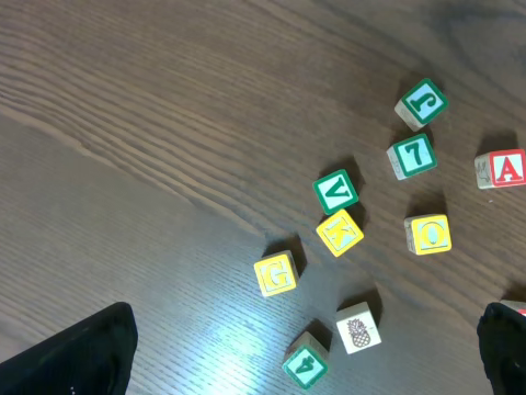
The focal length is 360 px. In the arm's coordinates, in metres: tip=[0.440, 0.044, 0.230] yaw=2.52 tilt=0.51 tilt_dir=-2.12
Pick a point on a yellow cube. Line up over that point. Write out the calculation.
Yellow cube: pixel (341, 235)
Spot straight below the gripper: (312, 247)
Gap right in the picture ≈ 0.025 m
Gap up in the picture ≈ 0.013 m
Picture right, in the arm's axes = (cos(yaw), sin(yaw)) = (cos(2.52), sin(2.52)) = (-0.813, 0.582)
Picture up, in the arm's axes = (-sin(yaw), cos(yaw)) = (-0.582, -0.813)
Move = gap right * picture right + gap up * picture up = 0.025 * (-0.813, 0.582) + 0.013 * (-0.582, -0.813) = (-0.028, 0.004) m
Target = tip + move = (0.440, 0.044) + (-0.028, 0.004) = (0.412, 0.048) m
Distance to move = sqrt((-0.028)^2 + 0.004^2) = 0.028 m
Lined up already (within 0.02 m)? 0.028 >= 0.02, so no
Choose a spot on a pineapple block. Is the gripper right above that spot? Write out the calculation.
Pineapple block: pixel (356, 324)
Spot straight below the gripper: (312, 247)
Gap right in the picture ≈ 0.038 m
Gap up in the picture ≈ -0.060 m
Picture right, in the arm's axes = (cos(yaw), sin(yaw)) = (cos(2.52), sin(2.52)) = (-0.813, 0.582)
Picture up, in the arm's axes = (-sin(yaw), cos(yaw)) = (-0.582, -0.813)
Move = gap right * picture right + gap up * picture up = 0.038 * (-0.813, 0.582) + (-0.060) * (-0.582, -0.813) = (0.004, 0.071) m
Target = tip + move = (0.440, 0.044) + (0.004, 0.071) = (0.444, 0.115) m
Distance to move = sqrt(0.004^2 + 0.071^2) = 0.071 m
Lined up (within 0.02 m)? 0.071 >= 0.02, so no
